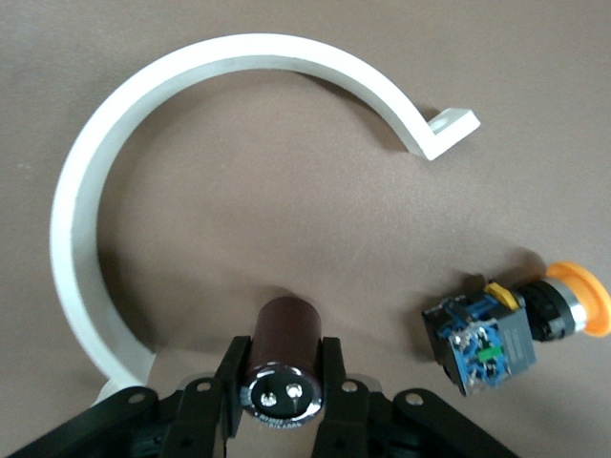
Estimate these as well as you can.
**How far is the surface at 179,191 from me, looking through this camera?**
15.5 centimeters.

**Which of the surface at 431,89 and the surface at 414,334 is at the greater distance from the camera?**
It's the surface at 414,334.

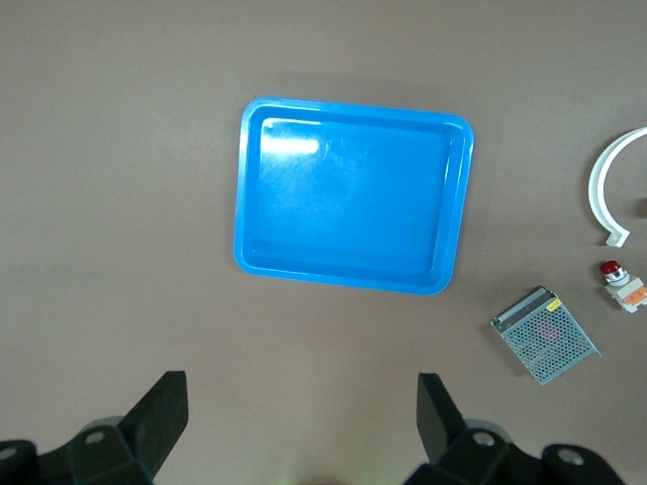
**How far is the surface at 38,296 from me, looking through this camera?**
66.8 centimeters.

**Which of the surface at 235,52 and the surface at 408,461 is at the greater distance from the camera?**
It's the surface at 408,461.

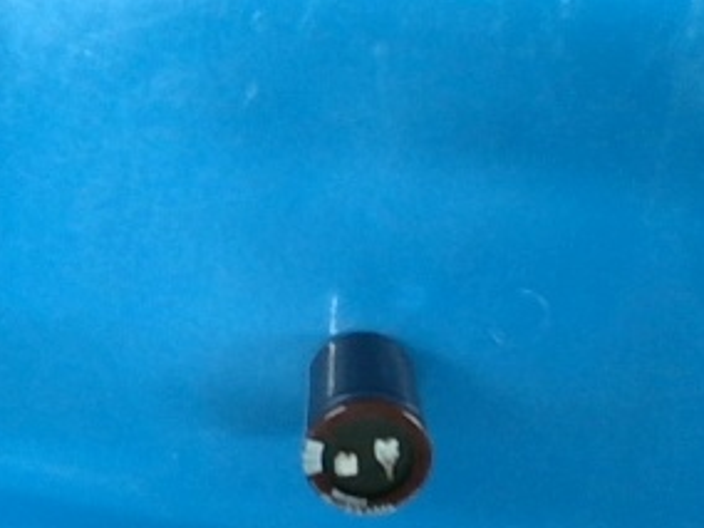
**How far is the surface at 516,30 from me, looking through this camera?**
24.1 centimeters.

